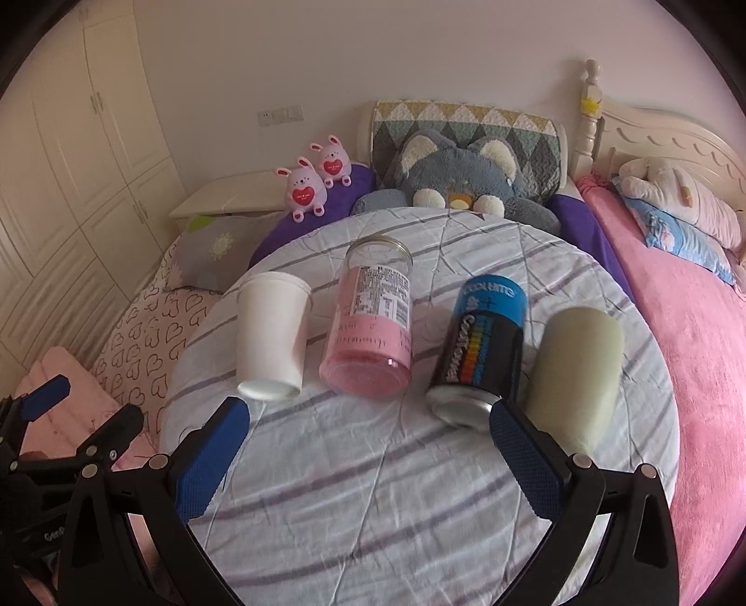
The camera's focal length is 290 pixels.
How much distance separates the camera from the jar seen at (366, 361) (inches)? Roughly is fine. Roughly 7 inches.
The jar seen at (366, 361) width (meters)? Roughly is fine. I'd estimate 0.06 meters.
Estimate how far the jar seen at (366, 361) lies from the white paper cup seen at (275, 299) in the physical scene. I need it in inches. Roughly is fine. My estimate is 4 inches.
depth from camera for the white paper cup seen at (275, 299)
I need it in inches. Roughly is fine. Roughly 9 inches.
